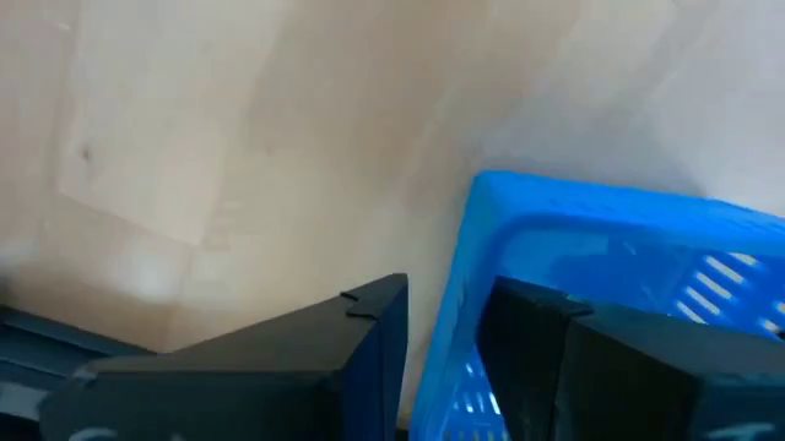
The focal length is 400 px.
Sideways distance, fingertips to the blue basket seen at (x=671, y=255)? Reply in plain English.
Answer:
To be in line with the blue basket seen at (x=671, y=255), the fingertips should slide 0.085 m to the right.
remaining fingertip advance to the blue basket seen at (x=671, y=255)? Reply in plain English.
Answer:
Moving straight along its axis, the tool tip reaches the level of the blue basket seen at (x=671, y=255) after 0.028 m.
